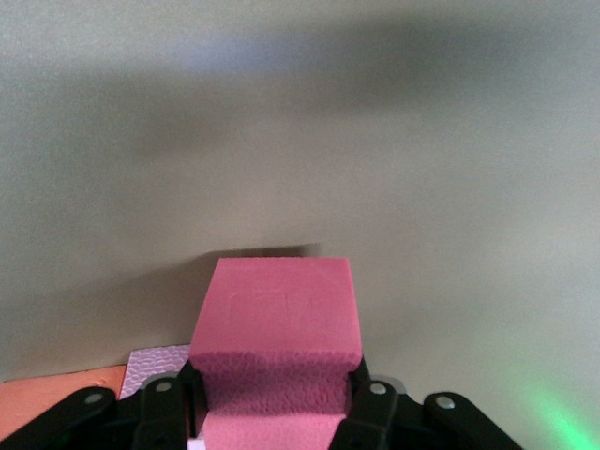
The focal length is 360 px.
The range from the camera to the surface at (34, 344) is 0.18 m.
The distance between the camera and the pink block at (280, 323) comes out to 0.13 m.
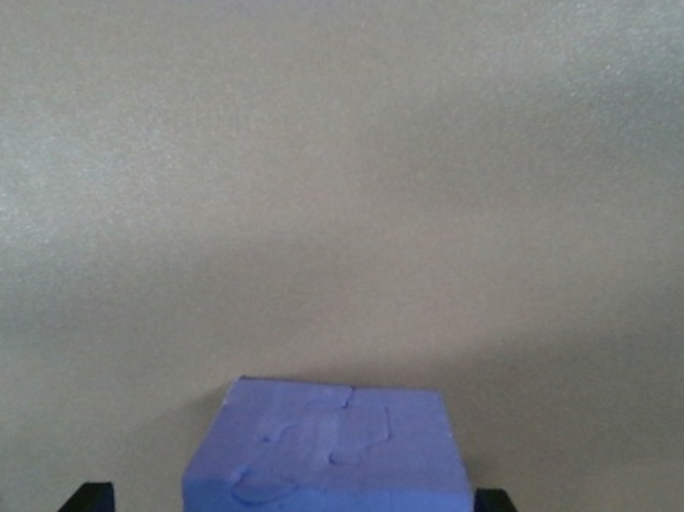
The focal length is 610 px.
The range from the camera to the surface at (654, 291) is 0.17 m.
The distance between the camera and the purple block at (329, 508) comes out to 0.13 m.
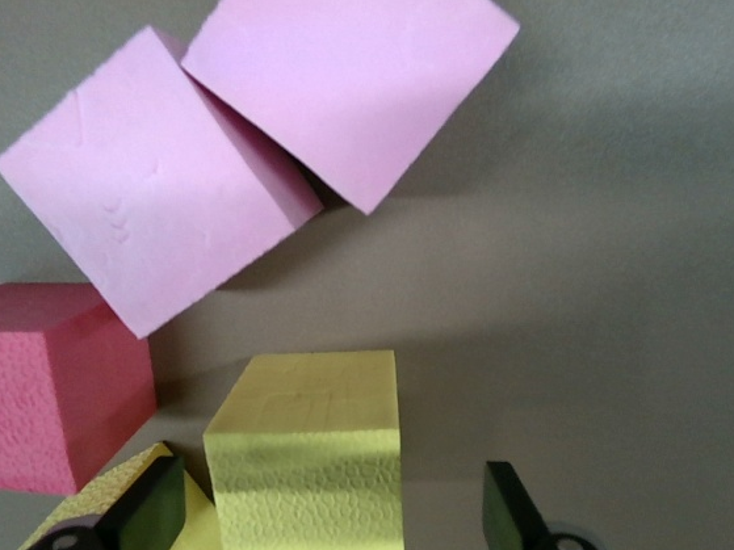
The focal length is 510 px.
The range from the camera to the yellow block at (307, 483) is 0.16 m.
The distance between the camera and the surface at (616, 5) comes out to 0.18 m.
